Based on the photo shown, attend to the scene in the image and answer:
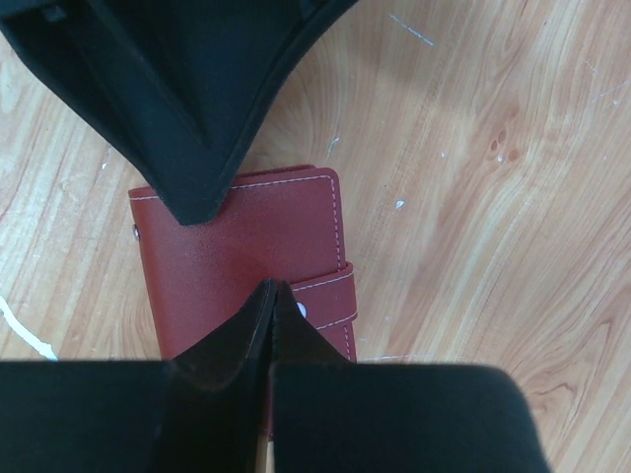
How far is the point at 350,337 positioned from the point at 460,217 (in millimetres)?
76

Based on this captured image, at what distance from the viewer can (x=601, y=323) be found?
230 millimetres

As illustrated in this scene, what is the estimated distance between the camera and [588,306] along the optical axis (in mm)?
226

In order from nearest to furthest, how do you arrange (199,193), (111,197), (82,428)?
(82,428) < (199,193) < (111,197)

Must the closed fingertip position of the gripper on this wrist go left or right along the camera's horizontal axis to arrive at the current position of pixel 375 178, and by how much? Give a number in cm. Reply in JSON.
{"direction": "right", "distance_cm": 4.0}

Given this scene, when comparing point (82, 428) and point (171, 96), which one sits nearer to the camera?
point (82, 428)

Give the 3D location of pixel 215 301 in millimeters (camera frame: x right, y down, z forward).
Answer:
(-37, 24, 155)

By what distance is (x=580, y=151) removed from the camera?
0.205 meters

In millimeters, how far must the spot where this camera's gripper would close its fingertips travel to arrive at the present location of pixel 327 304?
25

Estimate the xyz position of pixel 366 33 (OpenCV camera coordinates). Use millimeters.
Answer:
(20, -81, 169)

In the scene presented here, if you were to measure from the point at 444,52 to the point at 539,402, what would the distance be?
7.28 inches

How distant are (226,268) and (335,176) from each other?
0.053 m

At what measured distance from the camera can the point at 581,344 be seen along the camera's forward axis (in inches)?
9.04

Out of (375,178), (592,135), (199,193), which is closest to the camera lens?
(199,193)

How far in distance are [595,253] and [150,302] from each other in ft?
0.699

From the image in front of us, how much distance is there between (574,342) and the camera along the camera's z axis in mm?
228

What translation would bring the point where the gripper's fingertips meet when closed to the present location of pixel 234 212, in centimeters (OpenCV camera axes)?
(-1.4, -2.7, 0.0)

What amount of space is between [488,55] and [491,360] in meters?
0.144

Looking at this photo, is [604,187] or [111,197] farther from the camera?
[604,187]

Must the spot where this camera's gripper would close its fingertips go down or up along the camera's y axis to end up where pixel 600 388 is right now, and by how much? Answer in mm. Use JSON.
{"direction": "down", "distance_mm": 65}

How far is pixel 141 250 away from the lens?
150 mm

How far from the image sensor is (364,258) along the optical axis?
7.44 inches

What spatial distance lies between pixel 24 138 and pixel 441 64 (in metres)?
0.165

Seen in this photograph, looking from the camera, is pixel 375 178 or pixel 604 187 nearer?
pixel 375 178

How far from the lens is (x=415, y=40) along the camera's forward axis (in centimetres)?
17.5

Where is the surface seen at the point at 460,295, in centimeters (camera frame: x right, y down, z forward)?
(6.9, 2.8, 20.5)

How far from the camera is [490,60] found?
18.4 centimetres
